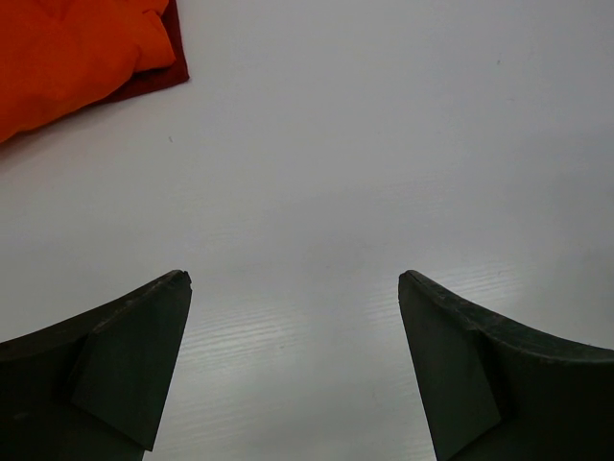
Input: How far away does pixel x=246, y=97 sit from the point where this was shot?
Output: 38.9 cm
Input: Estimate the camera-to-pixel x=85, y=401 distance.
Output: 8.1 cm
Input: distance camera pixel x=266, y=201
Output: 35.0 cm
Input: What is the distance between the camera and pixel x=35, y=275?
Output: 32.0 cm
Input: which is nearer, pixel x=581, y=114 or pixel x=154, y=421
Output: pixel x=154, y=421
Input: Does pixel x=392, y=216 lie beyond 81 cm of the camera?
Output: no
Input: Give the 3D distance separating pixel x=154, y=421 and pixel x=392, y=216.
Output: 27.5 cm
